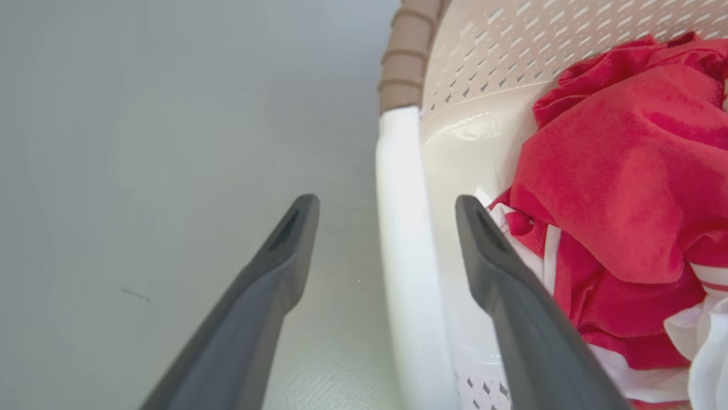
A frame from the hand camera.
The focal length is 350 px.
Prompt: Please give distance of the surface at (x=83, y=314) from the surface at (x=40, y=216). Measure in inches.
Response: 2.9

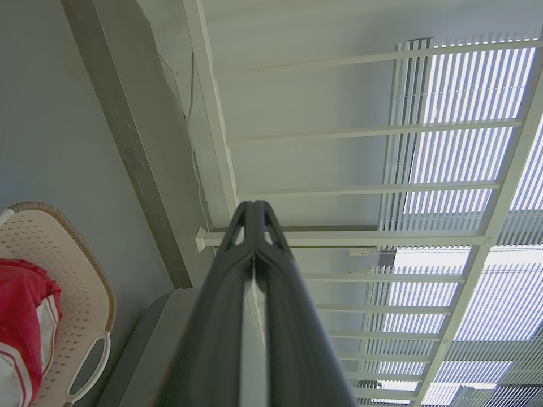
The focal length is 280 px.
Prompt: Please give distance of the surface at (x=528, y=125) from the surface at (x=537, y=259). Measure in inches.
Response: 27.7

